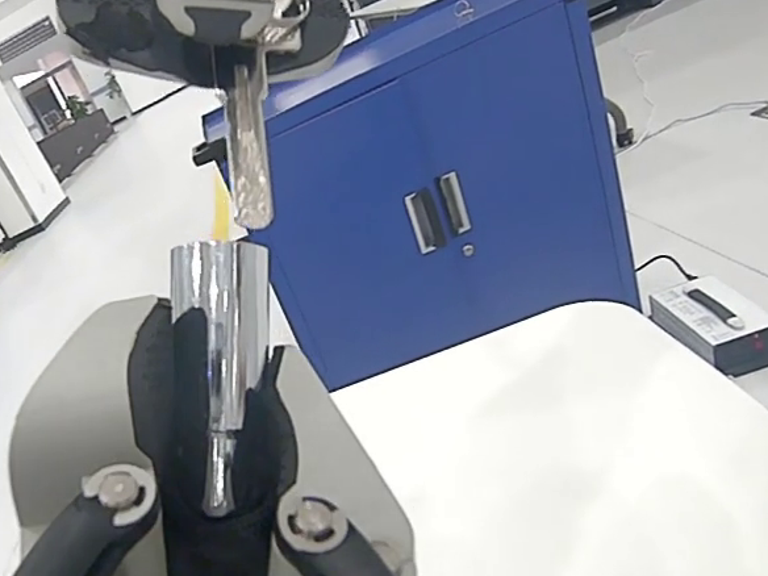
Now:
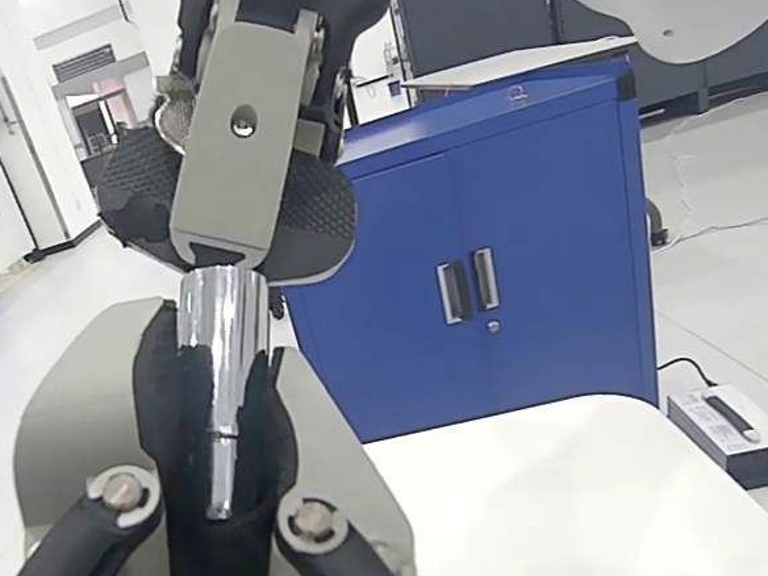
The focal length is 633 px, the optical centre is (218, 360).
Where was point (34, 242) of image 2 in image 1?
[3, 231]
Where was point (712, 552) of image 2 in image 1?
[701, 443]
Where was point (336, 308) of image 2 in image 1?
[309, 253]
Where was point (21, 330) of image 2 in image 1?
[4, 322]
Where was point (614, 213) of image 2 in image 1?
[575, 118]
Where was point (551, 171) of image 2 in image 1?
[507, 84]
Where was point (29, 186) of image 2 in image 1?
out of view
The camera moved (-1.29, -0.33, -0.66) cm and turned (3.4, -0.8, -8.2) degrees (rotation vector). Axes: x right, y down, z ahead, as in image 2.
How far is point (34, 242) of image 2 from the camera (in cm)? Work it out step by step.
In image 1: (3, 231)
Lens distortion: small
Without the rotation = (3, 231) rotated by (-3.4, 0.8, 8.2) degrees = (33, 242)
Shift in x = 33 − 34 = -1 px, too small to triangulate
Estimated depth ≈ 630.5 cm
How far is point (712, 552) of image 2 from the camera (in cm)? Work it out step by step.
In image 1: (701, 443)
Lens distortion: too large to triangulate
Estimated depth ≈ 38.2 cm
